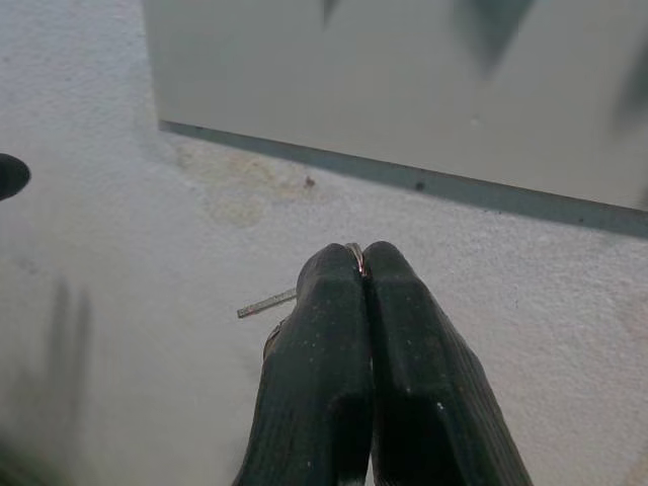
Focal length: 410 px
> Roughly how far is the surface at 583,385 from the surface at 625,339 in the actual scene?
3.0 centimetres
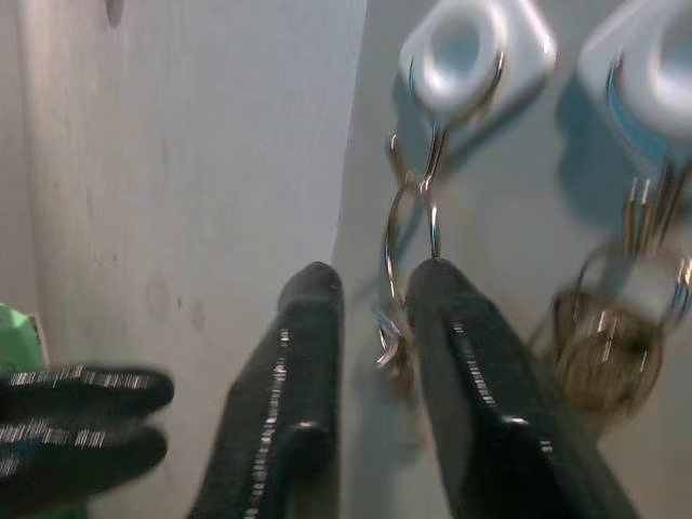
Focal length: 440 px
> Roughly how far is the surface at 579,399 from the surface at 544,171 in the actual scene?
5.7 centimetres
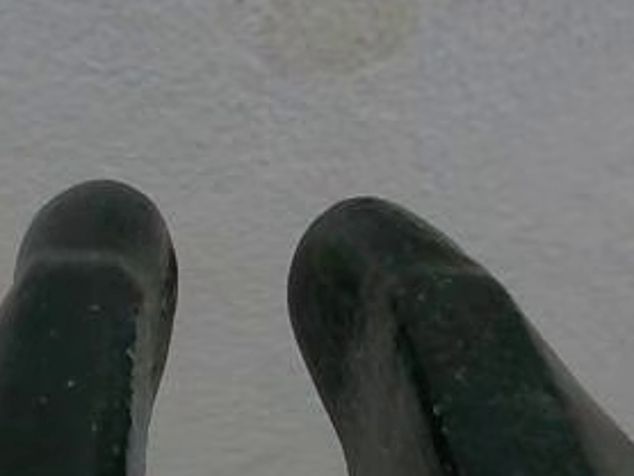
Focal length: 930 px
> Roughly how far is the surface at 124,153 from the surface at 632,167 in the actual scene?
17.0 centimetres
